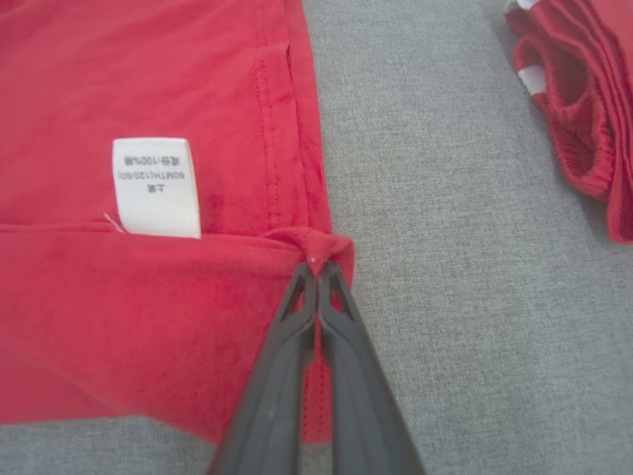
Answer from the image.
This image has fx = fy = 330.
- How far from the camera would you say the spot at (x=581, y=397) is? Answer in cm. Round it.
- 11 cm
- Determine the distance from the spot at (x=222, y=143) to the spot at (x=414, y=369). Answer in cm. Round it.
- 13 cm
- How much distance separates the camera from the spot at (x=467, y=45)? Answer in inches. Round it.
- 7 in
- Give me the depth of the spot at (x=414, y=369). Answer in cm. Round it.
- 12 cm
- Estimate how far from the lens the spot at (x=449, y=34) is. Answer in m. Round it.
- 0.19 m
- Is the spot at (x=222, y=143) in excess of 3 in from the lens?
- yep
